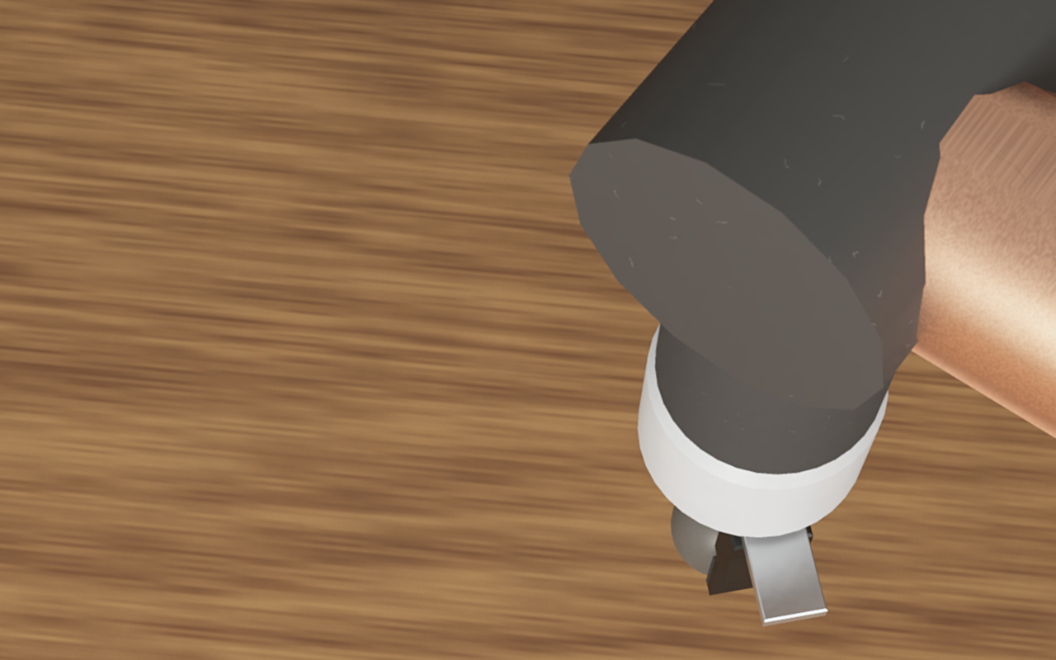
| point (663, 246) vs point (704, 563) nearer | Point (663, 246) |
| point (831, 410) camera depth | 0.618 m |
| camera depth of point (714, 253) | 0.521 m |
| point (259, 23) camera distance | 1.059 m |
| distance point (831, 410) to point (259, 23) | 0.523 m |
